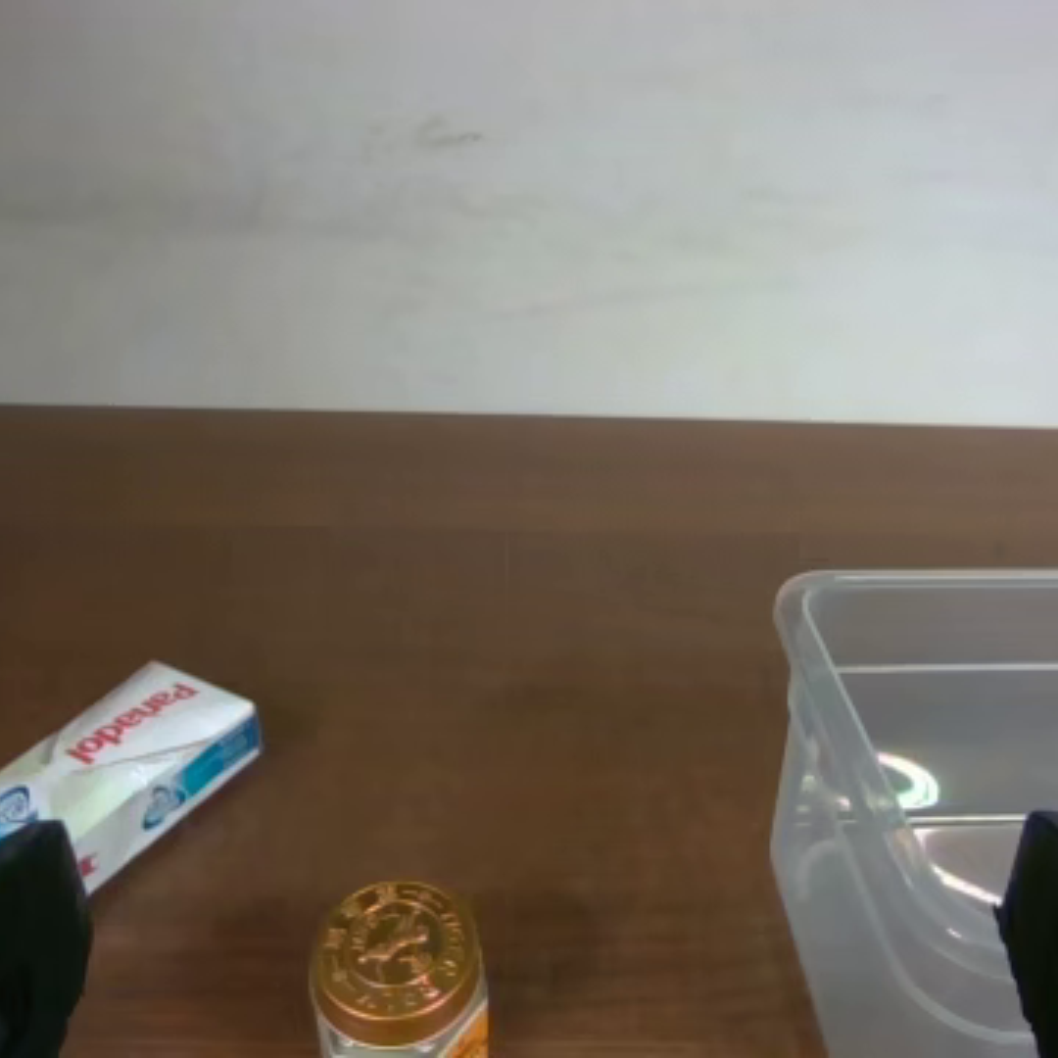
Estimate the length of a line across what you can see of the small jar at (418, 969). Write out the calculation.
Actual size ≈ 4.0 cm
Endpoints: (310, 969), (483, 969)
Size in pixels = 483 − 310 = 173 px
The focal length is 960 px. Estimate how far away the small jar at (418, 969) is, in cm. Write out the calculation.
Depth = focal length × actual size / size in pixels = 960 × 4.0 / 173 = 22.2 cm
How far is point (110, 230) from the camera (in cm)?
58.3
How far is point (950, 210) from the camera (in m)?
0.592
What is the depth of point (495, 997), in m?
0.270
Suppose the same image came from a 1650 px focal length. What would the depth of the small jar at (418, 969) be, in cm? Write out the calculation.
Depth = focal length × actual size / size in pixels = 1650 × 4.0 / 173 = 38.2 cm
